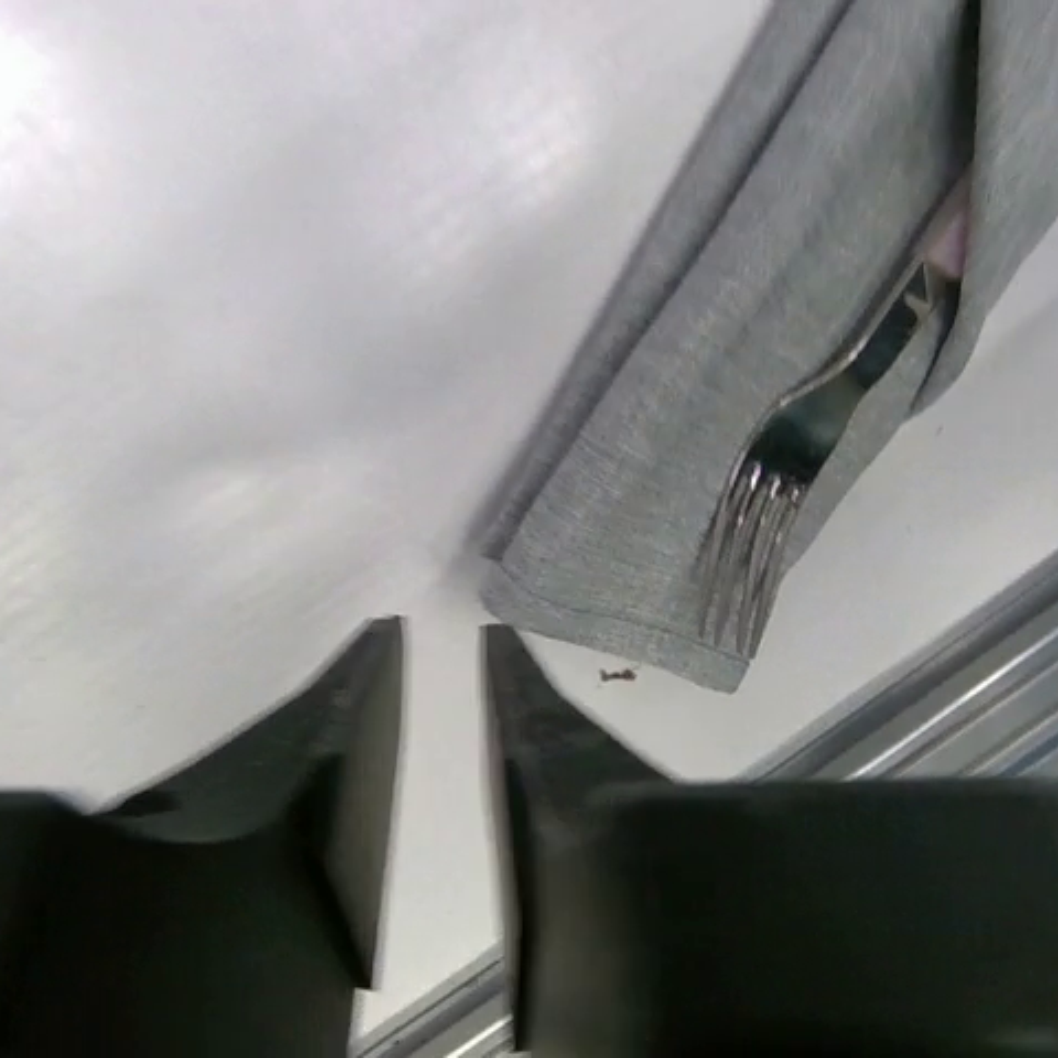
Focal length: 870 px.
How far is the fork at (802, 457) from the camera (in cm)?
19.6
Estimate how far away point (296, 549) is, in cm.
19.2
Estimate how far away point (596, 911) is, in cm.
4.2
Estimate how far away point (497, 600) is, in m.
0.198
